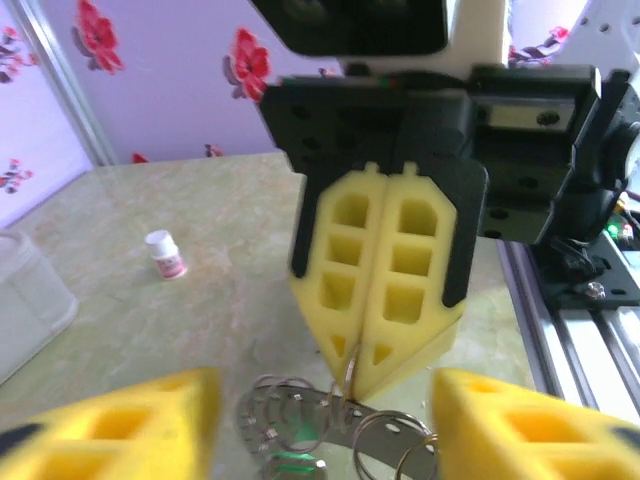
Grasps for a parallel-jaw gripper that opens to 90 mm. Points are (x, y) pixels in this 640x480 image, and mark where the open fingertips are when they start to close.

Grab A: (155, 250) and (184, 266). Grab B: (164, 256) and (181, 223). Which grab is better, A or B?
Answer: A

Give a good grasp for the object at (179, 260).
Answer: [[146, 268], [188, 250]]

